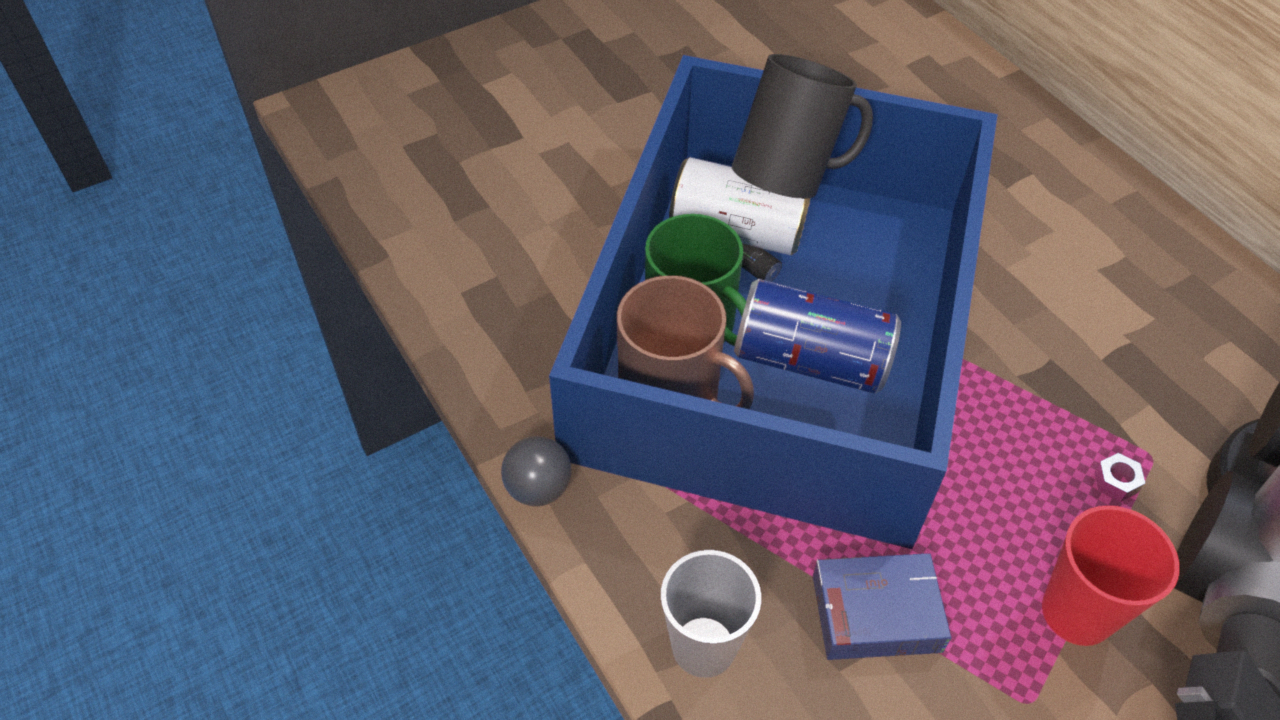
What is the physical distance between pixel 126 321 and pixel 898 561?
1557 millimetres

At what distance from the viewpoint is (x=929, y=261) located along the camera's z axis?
1.08m

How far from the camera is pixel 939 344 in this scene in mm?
937

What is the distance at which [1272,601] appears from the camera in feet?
2.52

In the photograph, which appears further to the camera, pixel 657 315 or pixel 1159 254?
pixel 1159 254

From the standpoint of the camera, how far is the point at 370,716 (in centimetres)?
153.3

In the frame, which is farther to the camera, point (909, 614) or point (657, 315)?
point (657, 315)

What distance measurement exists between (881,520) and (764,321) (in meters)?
0.18

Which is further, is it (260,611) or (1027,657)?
(260,611)

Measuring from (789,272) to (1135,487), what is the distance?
358 millimetres

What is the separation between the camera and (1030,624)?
2.817ft

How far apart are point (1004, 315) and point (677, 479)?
36.3 cm

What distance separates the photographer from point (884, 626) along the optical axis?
0.83 m

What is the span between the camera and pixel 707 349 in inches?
34.23

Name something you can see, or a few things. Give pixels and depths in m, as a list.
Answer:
- box (880, 606): 0.835 m
- can (818, 336): 0.872 m

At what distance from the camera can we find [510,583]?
1654 mm

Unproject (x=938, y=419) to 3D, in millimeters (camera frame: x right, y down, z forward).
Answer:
(221, 44, 827)

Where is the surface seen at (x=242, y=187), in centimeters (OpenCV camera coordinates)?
(-76.2, -33.1, 214.6)
